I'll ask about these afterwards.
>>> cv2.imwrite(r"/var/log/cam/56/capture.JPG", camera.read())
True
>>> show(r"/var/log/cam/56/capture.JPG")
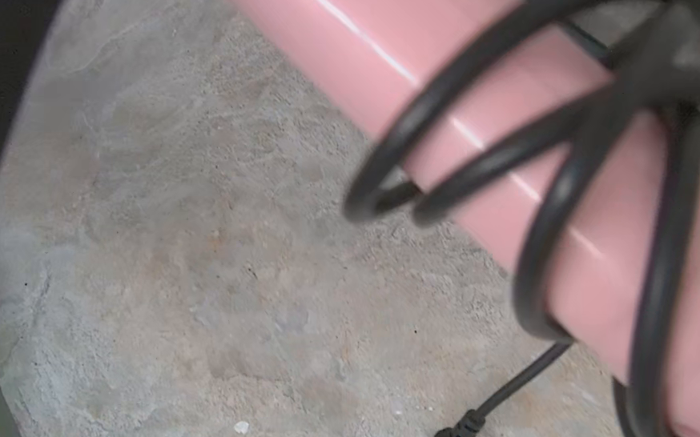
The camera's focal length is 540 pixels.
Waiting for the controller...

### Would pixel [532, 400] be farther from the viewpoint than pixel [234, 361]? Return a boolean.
false

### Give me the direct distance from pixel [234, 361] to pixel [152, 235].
110 mm

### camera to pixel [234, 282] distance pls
344 mm

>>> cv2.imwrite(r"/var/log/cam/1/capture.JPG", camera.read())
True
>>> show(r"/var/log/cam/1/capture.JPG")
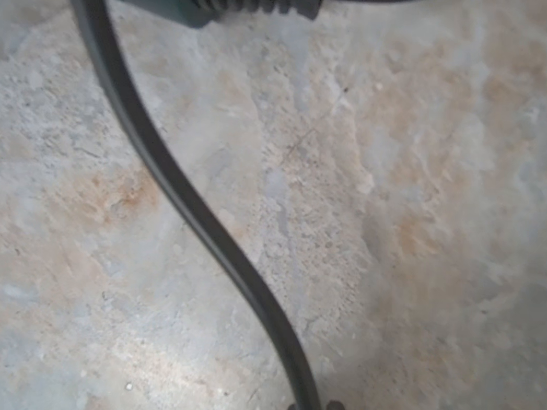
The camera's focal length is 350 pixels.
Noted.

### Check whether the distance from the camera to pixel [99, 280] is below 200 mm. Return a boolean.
true

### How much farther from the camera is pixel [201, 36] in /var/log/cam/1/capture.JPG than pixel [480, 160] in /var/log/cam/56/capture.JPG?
28 mm

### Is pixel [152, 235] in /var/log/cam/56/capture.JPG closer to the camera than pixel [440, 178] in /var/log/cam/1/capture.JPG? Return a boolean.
false

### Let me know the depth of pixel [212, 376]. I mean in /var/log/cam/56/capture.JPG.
330 mm

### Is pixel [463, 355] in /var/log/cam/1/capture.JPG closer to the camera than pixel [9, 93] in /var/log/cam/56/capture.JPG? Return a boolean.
true

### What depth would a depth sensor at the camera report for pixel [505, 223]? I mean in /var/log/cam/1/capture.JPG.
86 mm

